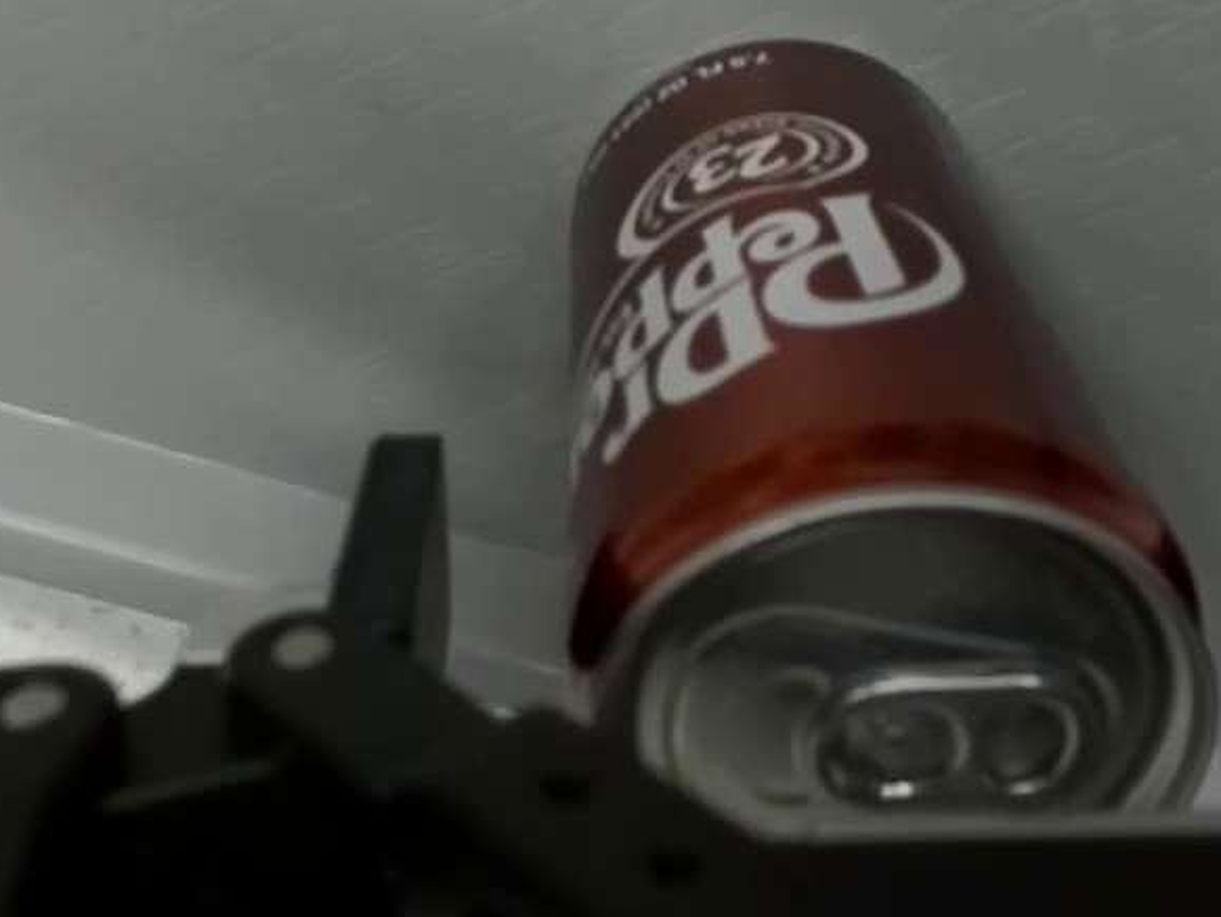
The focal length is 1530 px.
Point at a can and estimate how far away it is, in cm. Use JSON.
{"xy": [886, 609], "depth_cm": 13.1}
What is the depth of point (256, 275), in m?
0.228
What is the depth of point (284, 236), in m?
0.225
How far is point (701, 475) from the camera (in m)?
0.133
